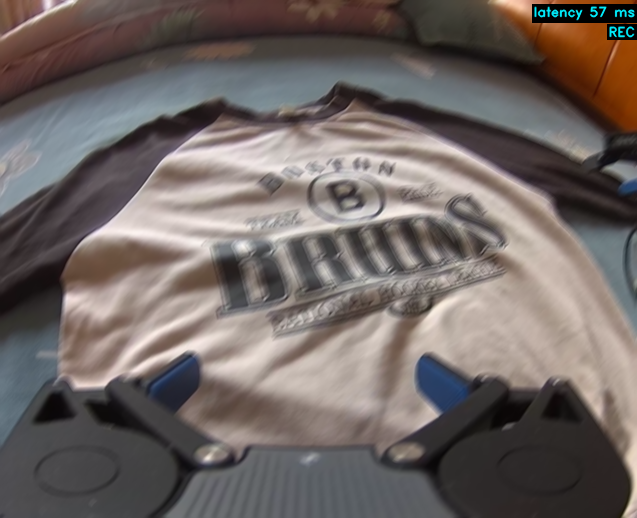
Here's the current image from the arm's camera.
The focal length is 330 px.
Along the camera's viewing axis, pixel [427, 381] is 0.125 m out.
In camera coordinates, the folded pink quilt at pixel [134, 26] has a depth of 0.554 m.
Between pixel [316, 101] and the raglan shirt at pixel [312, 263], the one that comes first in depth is the raglan shirt at pixel [312, 263].
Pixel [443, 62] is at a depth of 0.646 m.
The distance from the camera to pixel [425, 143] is 0.334 m.
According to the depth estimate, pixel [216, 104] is 0.342 m from the camera.
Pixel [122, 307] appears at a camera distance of 0.180 m.
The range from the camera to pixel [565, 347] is 0.185 m.
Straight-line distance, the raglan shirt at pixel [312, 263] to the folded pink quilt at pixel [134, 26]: 0.785 m.
